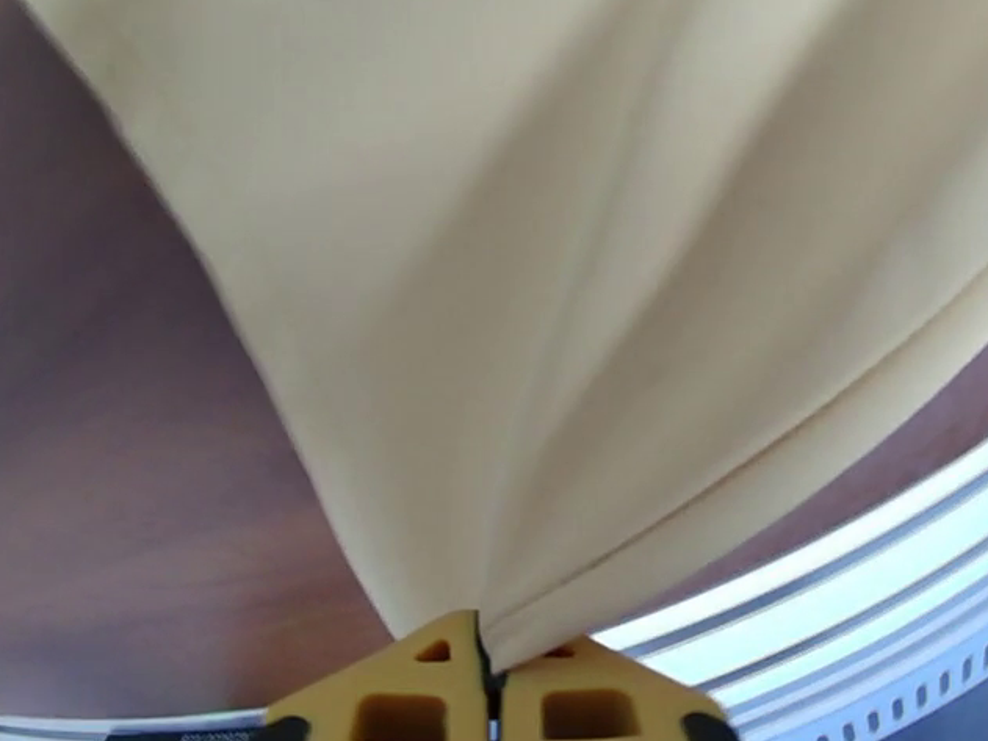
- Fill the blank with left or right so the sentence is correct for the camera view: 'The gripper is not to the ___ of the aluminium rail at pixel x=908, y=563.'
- Right
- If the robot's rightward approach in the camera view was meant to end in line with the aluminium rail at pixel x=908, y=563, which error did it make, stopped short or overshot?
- Stopped short
